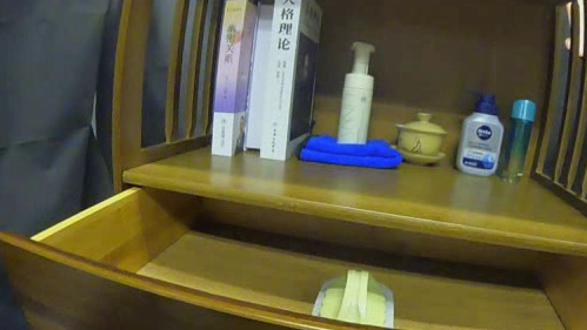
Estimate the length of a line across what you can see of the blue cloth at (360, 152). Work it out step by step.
Physical size ≈ 13.2 cm
Opposite edges: (302, 147), (401, 156)
Size in pixels = √((401 - 302)² + (156 - 147)²) = 99 px
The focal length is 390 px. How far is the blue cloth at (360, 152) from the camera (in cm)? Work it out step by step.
Distance from the camera = focal length × physical size / size in pixels = 390 × 13.2 / 99 = 52.0 cm
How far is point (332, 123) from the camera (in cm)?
63.6
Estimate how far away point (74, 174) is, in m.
0.867
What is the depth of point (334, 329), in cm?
16.0
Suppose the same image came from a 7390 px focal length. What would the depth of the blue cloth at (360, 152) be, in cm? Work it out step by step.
Distance from the camera = focal length × physical size / size in pixels = 7390 × 13.2 / 99 = 985.3 cm
